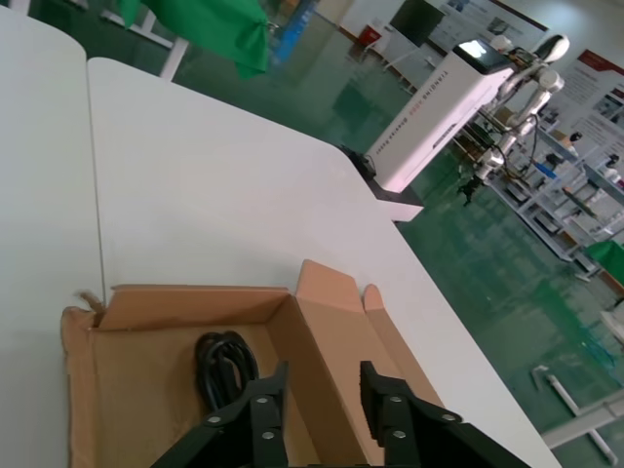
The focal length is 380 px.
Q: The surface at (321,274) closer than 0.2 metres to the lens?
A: No.
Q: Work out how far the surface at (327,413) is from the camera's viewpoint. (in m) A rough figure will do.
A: Roughly 0.34 metres.
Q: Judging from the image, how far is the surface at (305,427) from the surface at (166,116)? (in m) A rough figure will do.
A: Roughly 0.50 metres.
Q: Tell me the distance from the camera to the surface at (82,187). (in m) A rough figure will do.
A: Roughly 0.41 metres.
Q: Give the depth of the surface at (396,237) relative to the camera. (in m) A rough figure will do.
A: Roughly 0.76 metres.
